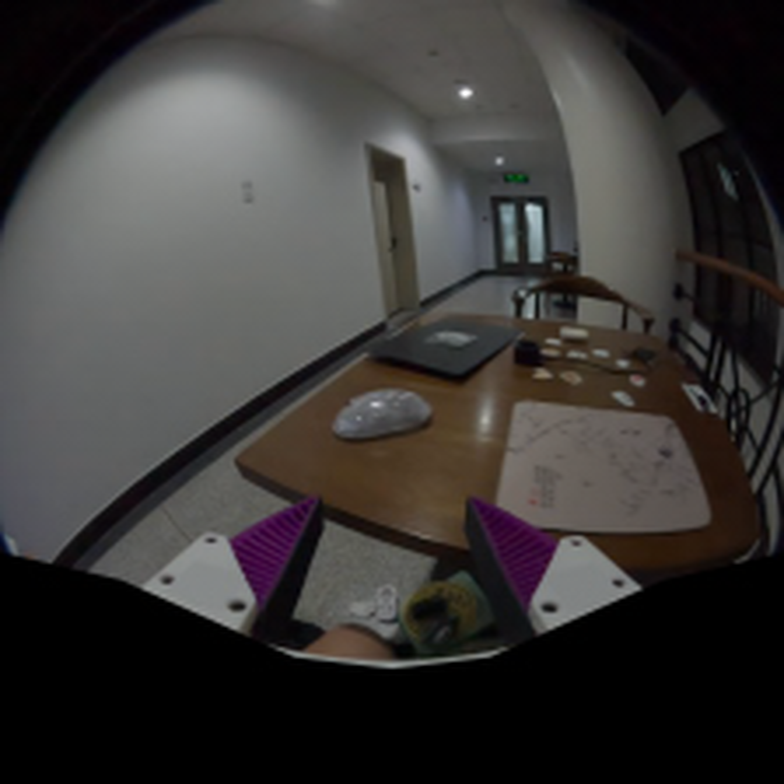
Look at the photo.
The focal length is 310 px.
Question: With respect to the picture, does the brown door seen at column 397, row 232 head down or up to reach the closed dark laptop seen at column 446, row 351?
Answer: Down

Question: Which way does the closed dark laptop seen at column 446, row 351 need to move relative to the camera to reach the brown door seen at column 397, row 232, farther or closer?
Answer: Farther

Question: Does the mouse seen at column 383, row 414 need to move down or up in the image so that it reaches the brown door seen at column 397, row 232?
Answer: Up

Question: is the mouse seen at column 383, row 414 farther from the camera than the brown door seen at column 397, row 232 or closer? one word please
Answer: Closer

